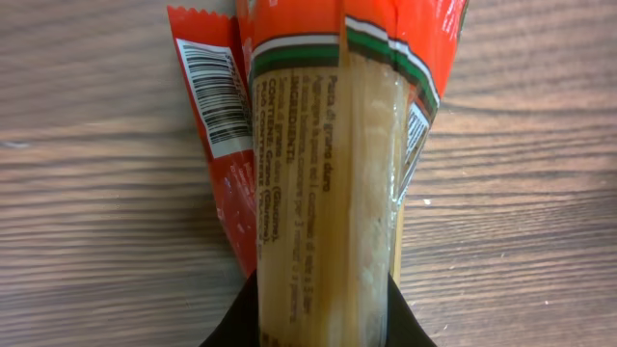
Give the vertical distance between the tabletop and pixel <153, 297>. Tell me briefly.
It's 0.0cm up.
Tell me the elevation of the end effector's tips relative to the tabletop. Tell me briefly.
I'd estimate 5.4cm.
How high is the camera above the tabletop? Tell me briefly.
It's 13.7cm up.
